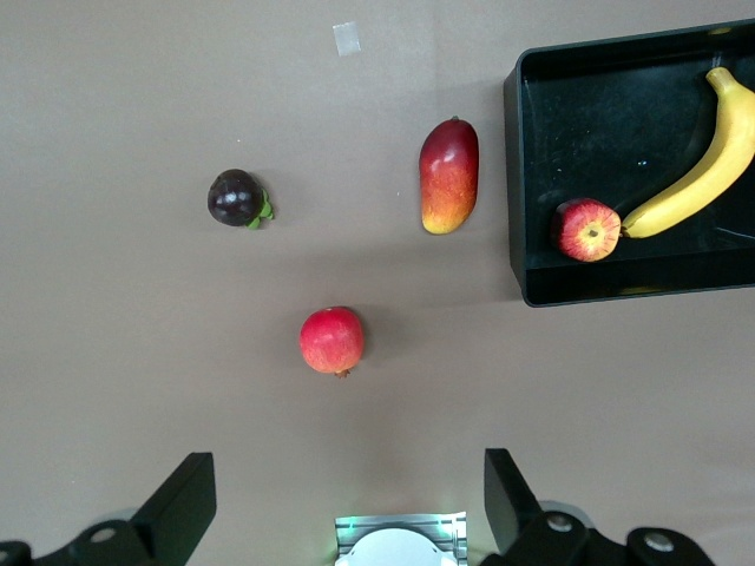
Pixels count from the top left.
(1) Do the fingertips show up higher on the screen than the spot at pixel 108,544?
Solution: yes
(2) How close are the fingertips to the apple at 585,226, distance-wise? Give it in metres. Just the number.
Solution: 0.404
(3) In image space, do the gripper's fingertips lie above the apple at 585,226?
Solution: no
